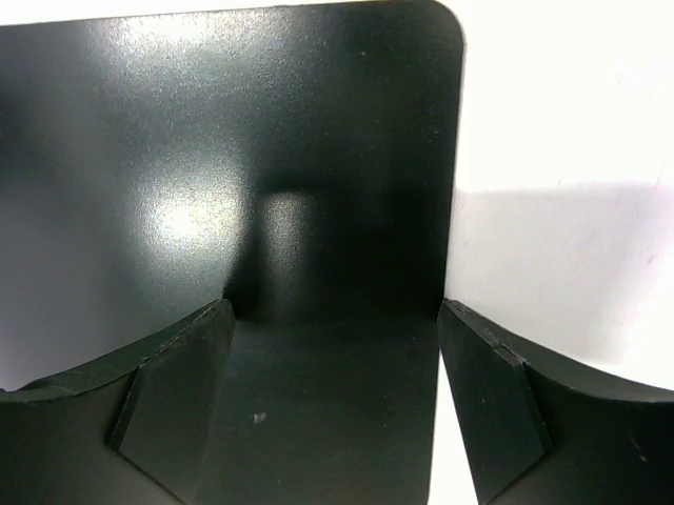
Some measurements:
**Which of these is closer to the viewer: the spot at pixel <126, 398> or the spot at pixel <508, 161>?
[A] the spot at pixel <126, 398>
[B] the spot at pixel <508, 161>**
[A] the spot at pixel <126, 398>

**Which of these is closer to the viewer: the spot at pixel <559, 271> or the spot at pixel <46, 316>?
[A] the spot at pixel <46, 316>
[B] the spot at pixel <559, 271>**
[B] the spot at pixel <559, 271>

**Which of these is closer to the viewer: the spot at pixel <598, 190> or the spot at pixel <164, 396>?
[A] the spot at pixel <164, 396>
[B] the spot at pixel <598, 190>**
[A] the spot at pixel <164, 396>

